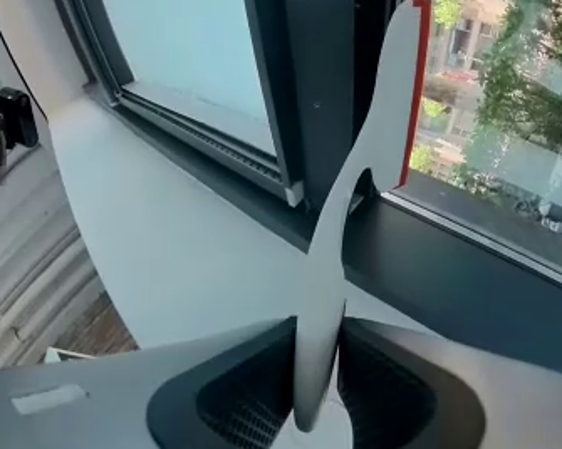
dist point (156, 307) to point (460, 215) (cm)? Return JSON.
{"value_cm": 45.4}

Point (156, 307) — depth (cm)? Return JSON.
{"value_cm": 36.4}

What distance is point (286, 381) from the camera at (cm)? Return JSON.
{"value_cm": 9.9}

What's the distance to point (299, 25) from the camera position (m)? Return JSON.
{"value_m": 0.170}

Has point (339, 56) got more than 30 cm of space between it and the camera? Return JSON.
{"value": false}

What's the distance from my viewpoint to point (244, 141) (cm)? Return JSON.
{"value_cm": 40.9}

